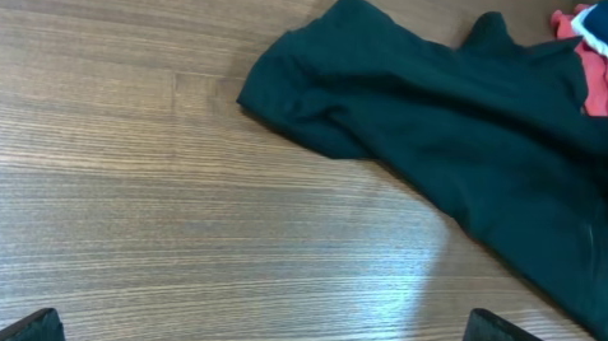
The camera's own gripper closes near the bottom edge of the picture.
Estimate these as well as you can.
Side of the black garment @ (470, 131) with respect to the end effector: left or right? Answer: Horizontally, the black garment @ (470, 131) is offset from the gripper to the right.
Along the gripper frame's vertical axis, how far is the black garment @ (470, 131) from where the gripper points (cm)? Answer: The gripper's vertical error to the black garment @ (470, 131), expressed in its own frame, is 7.9 cm down.
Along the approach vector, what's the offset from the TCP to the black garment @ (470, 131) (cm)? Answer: Along the tool axis, the black garment @ (470, 131) sits beyond the tool tip by 36.9 cm.
